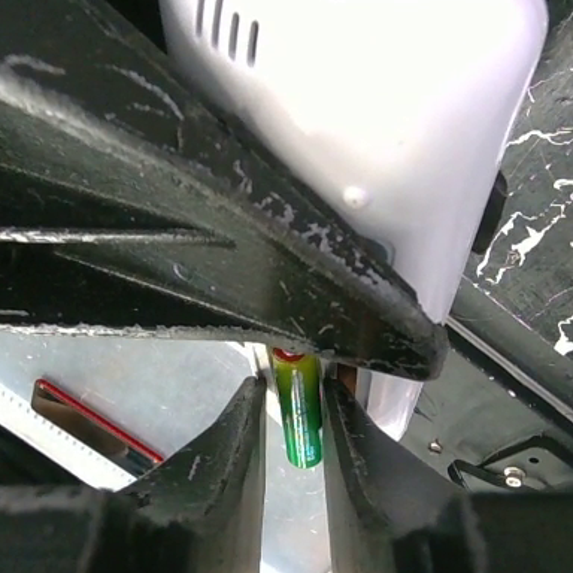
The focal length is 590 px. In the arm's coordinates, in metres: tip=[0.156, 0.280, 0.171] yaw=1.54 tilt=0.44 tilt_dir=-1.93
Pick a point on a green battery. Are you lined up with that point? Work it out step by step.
Green battery: pixel (296, 370)
Spot straight below the gripper: (448, 133)
Offset right in the picture ~ 0.005 m, ignoring height (the point only appears left of the landing spot because of the viewpoint)
Offset up in the picture ~ 0.021 m, ignoring height (the point only appears below the landing spot because of the viewpoint)
Picture right, in the arm's axes = (cos(yaw), sin(yaw)) = (cos(1.54), sin(1.54)) = (0.031, 1.000)
Picture up, in the arm's axes = (-sin(yaw), cos(yaw)) = (-1.000, 0.031)
Move = offset right * picture right + offset up * picture up = 0.005 * (0.031, 1.000) + 0.021 * (-1.000, 0.031) = (-0.021, 0.006) m
New position = tip + move = (0.156, 0.280) + (-0.021, 0.006) = (0.135, 0.286) m
Distance to move = sqrt((-0.021)**2 + 0.006**2) = 0.022 m
Lined up (within 0.02 m)? 0.022 >= 0.02, so no
